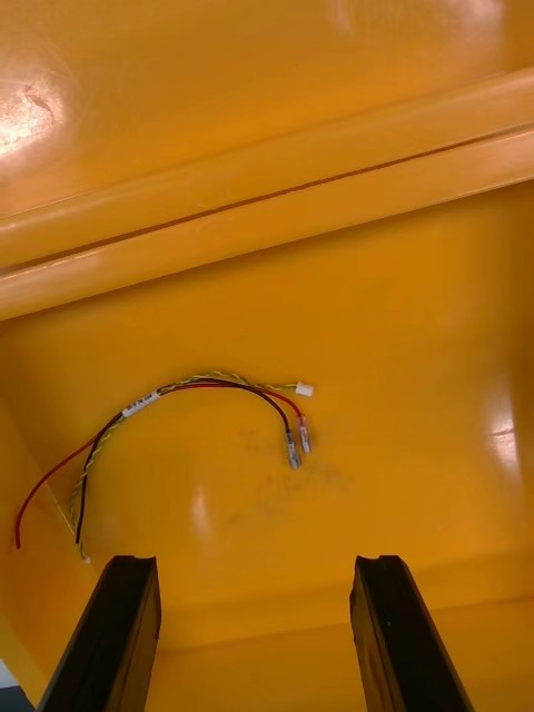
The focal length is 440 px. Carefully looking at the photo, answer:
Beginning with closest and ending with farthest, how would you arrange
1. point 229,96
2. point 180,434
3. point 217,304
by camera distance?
point 229,96 < point 217,304 < point 180,434

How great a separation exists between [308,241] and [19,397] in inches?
6.98

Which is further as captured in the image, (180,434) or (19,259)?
(180,434)

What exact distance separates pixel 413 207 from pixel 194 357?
13.2 cm

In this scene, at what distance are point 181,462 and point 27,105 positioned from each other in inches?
7.52

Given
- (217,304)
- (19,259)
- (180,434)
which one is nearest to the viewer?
(19,259)

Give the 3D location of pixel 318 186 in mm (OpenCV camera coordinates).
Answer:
(19, -53, 138)

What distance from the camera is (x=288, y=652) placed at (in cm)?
29.9

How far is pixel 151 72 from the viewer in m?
0.182

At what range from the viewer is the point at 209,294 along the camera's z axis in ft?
0.713

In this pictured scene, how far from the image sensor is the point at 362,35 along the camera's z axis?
0.176m

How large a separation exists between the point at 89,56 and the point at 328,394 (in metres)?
0.189

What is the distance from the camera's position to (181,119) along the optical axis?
0.189m

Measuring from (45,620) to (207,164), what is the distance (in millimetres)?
250

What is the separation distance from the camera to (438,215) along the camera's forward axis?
0.202 metres

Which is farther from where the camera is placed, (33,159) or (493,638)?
(493,638)

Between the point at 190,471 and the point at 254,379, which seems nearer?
the point at 254,379

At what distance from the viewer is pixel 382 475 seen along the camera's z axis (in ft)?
0.837

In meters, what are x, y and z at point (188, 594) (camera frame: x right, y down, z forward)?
(-0.047, 0.162, 0.296)

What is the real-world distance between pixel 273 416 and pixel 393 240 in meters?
0.109

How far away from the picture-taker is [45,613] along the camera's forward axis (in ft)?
0.787

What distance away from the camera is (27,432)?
0.250 meters

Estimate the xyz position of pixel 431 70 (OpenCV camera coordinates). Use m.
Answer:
(0.072, -0.118, 0.180)
